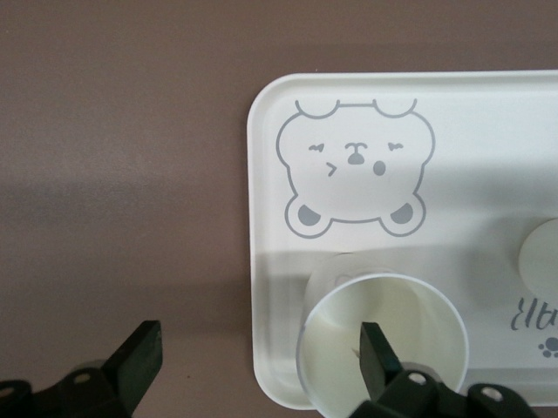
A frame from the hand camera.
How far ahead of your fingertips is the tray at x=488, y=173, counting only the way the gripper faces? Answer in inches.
2.6 inches
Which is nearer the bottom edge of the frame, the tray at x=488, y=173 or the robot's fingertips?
the robot's fingertips
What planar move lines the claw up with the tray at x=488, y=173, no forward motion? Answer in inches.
5.8 inches right / 3.3 inches up
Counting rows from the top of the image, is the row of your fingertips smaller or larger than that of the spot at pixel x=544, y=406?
smaller
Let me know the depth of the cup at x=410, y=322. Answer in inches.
8.0 inches
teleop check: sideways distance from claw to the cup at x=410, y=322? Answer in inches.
3.5 inches right
